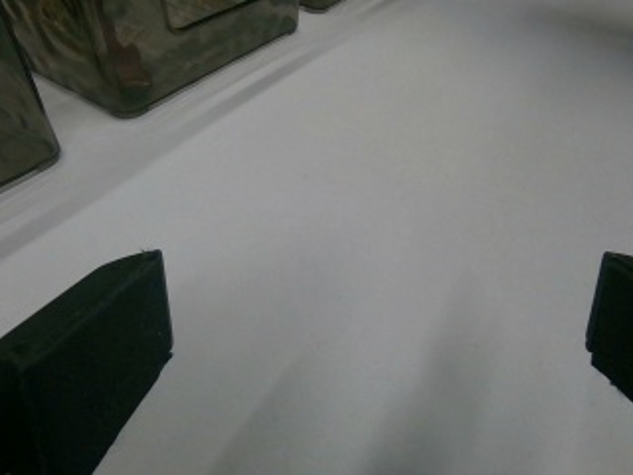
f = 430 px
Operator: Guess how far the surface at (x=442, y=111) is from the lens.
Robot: It's 249 millimeters away.
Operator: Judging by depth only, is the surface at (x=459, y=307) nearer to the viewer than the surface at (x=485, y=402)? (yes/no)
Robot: No.
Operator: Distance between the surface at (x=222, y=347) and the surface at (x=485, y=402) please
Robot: My estimate is 87 millimeters.
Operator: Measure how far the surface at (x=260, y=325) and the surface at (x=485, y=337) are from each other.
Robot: About 80 millimeters, straight-line.
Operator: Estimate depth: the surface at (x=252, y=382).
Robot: It's about 134 millimeters away.
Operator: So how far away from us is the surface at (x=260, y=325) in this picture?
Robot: Its depth is about 147 millimeters.
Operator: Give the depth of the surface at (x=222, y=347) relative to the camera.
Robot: It's roughly 141 millimeters from the lens.
